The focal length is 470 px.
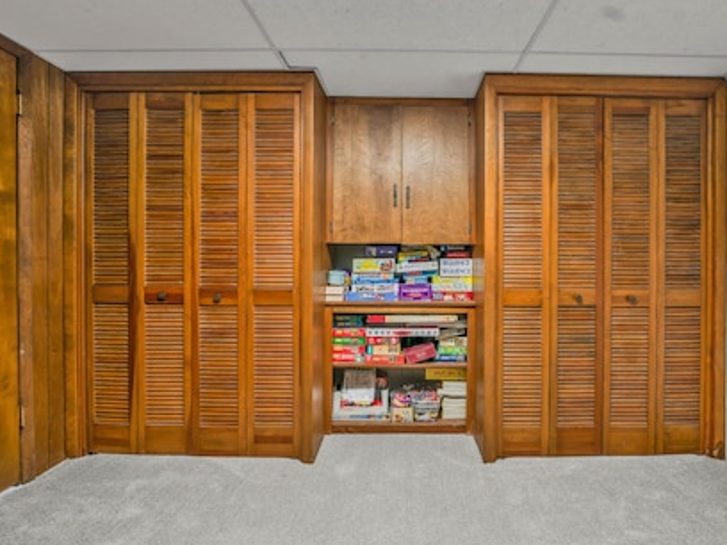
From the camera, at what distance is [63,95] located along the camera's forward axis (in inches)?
115

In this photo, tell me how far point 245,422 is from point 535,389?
1.75 meters

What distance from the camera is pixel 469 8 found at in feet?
6.50

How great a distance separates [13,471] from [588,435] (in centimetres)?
317

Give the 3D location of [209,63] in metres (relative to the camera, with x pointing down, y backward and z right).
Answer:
(-1.18, -2.74, -0.85)

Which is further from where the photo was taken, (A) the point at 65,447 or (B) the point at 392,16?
(A) the point at 65,447

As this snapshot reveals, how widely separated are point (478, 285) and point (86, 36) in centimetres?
251

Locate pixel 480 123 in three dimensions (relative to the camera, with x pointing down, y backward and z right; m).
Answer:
(-0.93, -2.91, 0.74)

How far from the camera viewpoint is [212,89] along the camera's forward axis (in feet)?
9.49

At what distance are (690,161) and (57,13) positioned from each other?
339 cm

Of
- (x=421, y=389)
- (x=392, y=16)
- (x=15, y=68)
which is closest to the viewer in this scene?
(x=392, y=16)

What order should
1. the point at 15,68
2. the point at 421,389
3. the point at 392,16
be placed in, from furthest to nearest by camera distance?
the point at 421,389
the point at 15,68
the point at 392,16

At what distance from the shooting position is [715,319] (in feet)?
8.79

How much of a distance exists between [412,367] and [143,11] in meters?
2.59

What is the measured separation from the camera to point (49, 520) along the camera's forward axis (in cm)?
229

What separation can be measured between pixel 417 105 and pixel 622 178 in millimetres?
1392

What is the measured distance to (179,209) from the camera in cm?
294

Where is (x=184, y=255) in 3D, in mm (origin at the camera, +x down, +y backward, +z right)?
(-104, -2937, -1054)

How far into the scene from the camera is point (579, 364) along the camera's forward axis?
2777 mm

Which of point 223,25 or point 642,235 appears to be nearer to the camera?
point 223,25

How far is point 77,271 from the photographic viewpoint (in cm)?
299

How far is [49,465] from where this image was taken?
286cm

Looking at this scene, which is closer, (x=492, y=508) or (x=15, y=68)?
(x=492, y=508)
